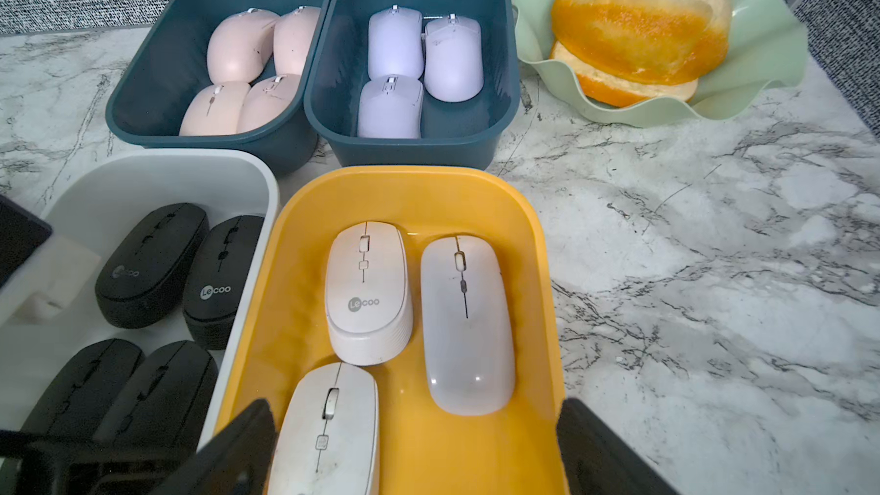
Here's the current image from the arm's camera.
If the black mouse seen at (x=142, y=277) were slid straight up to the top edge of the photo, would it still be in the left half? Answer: Yes.
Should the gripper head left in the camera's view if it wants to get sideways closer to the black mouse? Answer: Yes.
